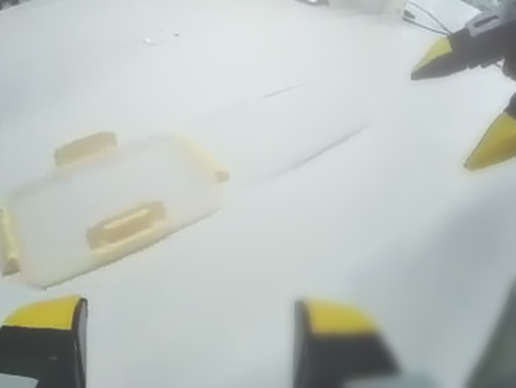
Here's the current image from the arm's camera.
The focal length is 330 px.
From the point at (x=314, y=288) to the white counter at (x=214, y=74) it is 30.8 centimeters.
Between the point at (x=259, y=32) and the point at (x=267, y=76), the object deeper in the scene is the point at (x=259, y=32).
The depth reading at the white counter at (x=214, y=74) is 41.8 centimeters.
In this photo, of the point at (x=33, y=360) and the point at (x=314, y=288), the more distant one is the point at (x=314, y=288).
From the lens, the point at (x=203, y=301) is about 21.5 centimeters away.
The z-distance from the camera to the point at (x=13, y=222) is 22.5 centimeters.
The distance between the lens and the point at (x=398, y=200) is 30.1 centimeters.
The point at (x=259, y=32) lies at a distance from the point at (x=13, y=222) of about 49.9 centimeters.
